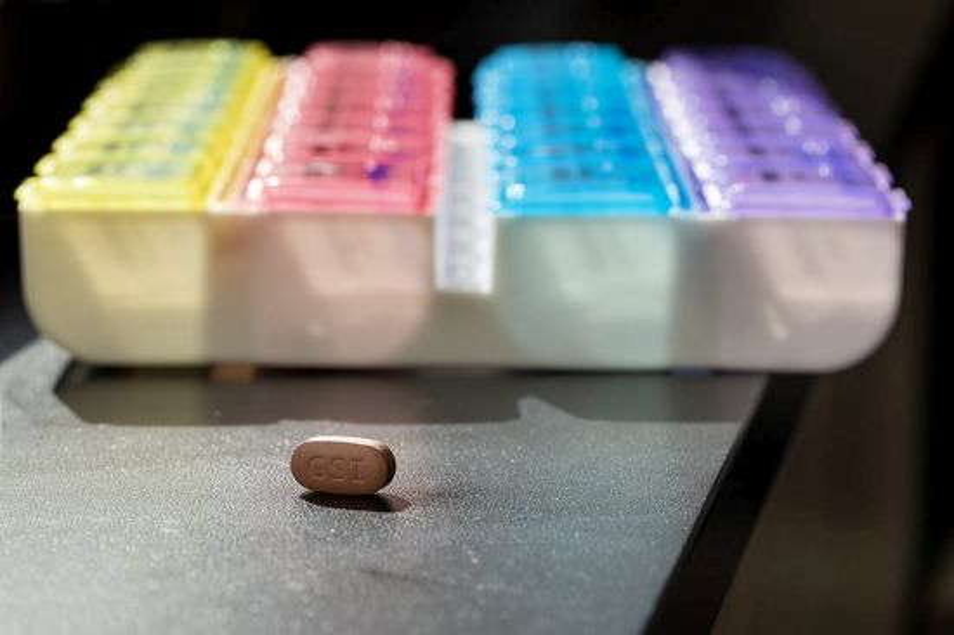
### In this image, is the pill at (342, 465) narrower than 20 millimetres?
yes

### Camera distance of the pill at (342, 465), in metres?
about 0.332 metres

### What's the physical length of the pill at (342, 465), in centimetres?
about 1.7 centimetres

